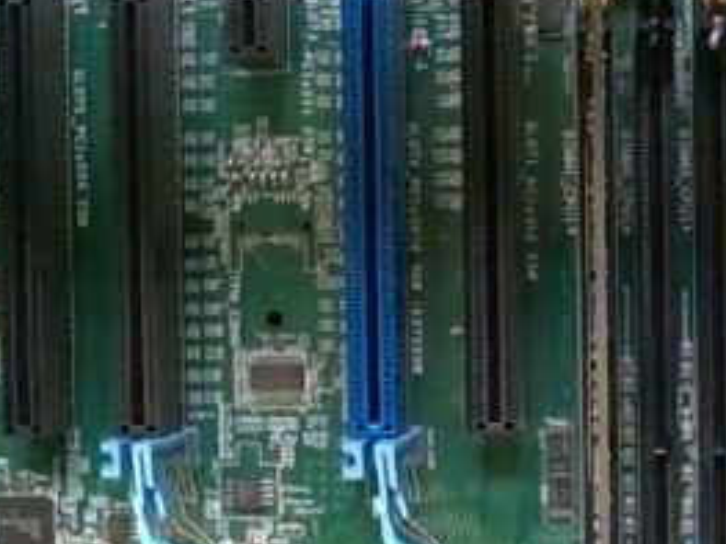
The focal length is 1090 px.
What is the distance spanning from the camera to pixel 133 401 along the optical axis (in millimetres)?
195

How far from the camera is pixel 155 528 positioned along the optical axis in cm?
18.8

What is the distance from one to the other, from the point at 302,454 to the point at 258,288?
3.1cm

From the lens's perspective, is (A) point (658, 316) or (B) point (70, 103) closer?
(A) point (658, 316)

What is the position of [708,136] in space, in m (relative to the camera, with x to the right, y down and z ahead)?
(0.059, -0.023, 0.181)

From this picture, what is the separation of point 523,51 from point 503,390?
6.0 cm

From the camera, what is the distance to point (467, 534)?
0.630ft

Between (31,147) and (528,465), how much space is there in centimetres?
10.3

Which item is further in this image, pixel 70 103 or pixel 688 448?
pixel 70 103

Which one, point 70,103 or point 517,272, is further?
point 70,103

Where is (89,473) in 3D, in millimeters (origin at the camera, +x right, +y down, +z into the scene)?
(-49, 37, 206)

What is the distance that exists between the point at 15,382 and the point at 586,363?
0.326ft

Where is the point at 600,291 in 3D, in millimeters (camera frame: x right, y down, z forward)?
(41, 3, 185)

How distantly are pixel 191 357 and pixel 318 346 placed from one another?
0.02 meters

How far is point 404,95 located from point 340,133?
0.044ft

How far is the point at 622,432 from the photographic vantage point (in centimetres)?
18.5

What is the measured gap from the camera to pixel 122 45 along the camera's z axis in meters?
0.20

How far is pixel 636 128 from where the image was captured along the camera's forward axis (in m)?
0.18

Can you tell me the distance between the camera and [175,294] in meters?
0.20

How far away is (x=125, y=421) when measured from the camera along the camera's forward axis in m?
0.20

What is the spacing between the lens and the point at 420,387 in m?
0.19
